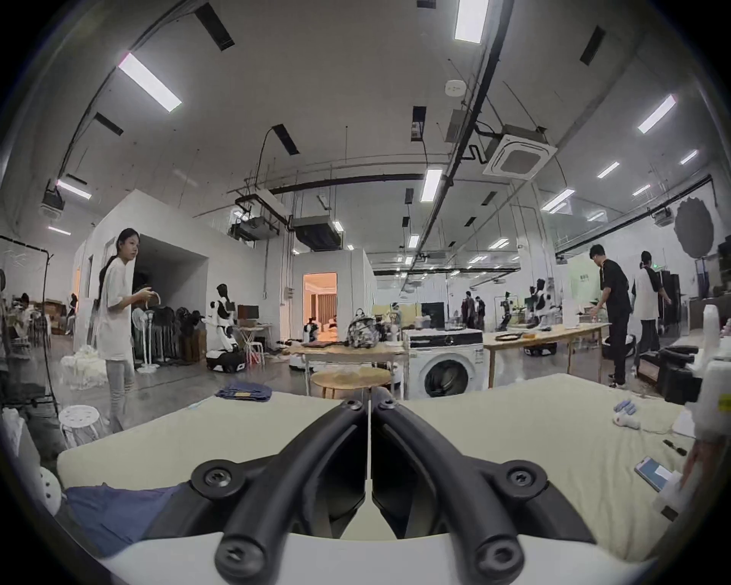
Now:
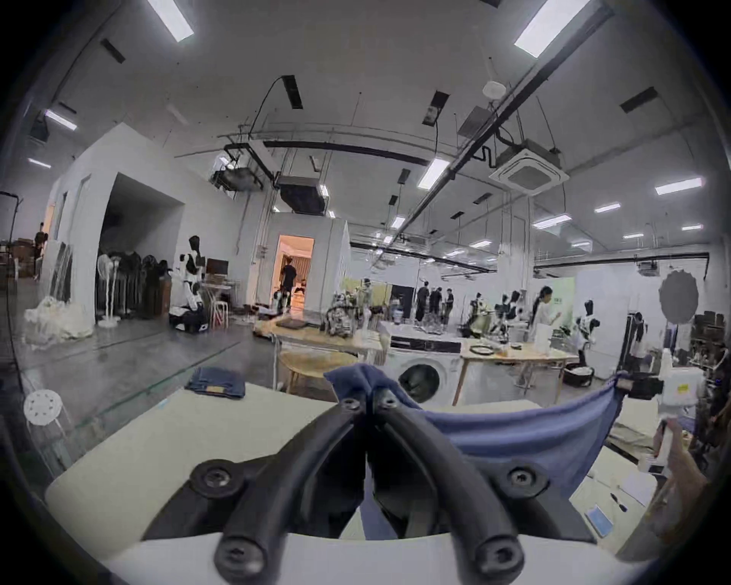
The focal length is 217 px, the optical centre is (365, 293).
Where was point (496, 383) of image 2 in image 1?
[535, 372]
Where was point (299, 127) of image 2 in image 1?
[300, 170]
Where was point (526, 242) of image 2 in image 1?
[541, 229]
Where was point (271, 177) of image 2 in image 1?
[285, 221]
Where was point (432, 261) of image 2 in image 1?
[457, 273]
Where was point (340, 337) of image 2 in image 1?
[364, 348]
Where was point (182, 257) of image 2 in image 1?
[212, 304]
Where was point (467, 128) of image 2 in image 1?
[451, 133]
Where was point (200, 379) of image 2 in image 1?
[230, 388]
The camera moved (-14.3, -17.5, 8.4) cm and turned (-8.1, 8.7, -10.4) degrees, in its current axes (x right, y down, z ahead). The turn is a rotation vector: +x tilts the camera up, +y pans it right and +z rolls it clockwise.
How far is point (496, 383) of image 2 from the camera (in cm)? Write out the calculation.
In image 1: (535, 372)
Lens distortion: too large to triangulate
Depth by eye ≈ 292.1 cm
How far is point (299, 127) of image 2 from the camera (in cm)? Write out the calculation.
In image 1: (300, 170)
Lens distortion: too large to triangulate
Depth by eye ≈ 457.6 cm
